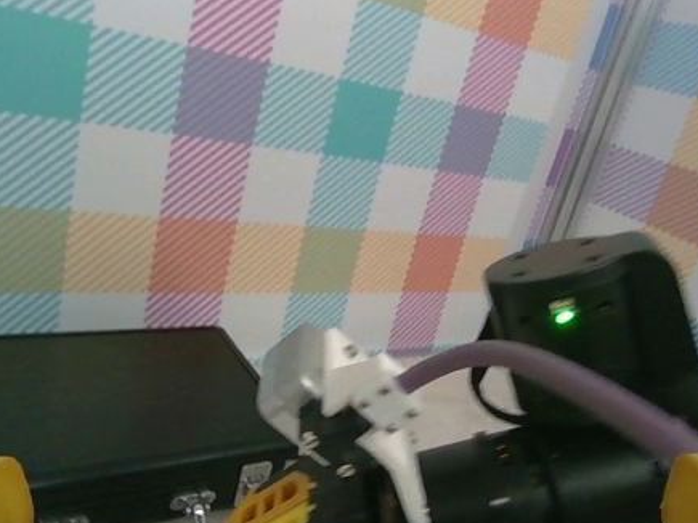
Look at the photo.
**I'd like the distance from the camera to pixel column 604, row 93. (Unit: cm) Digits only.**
89.9

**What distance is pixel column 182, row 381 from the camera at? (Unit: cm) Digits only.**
55.9

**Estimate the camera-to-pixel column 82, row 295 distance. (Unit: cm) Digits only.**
64.1

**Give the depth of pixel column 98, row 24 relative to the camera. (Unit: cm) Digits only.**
55.3

